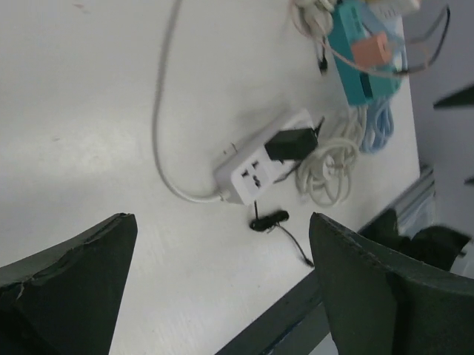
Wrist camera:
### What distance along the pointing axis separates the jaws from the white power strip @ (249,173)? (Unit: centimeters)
Approximately 17 cm.

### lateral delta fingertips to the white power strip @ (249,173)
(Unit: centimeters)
3 cm right, more or less.

